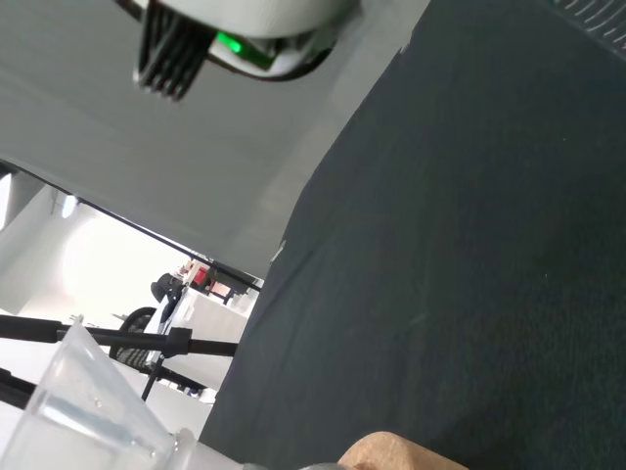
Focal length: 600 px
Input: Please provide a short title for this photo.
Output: Tilted View of a Robot Workspace
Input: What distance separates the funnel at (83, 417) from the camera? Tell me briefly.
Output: 16.0 cm or so.
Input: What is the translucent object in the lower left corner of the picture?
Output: A plastic funnel
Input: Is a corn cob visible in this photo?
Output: No
